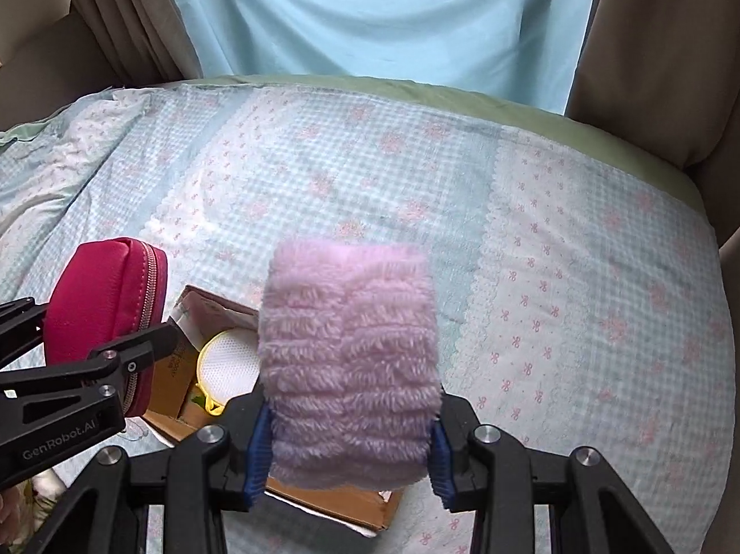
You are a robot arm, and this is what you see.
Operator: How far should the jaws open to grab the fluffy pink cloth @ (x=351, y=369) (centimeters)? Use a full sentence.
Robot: The estimated width of the fluffy pink cloth @ (x=351, y=369) is 4.7 cm.
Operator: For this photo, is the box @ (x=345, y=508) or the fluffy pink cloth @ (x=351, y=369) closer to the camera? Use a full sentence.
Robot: Between the box @ (x=345, y=508) and the fluffy pink cloth @ (x=351, y=369), the one closer to the camera is the fluffy pink cloth.
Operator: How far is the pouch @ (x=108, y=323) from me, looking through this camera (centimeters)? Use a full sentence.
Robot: From the viewpoint of this photo, the pouch @ (x=108, y=323) is 14.3 cm away.
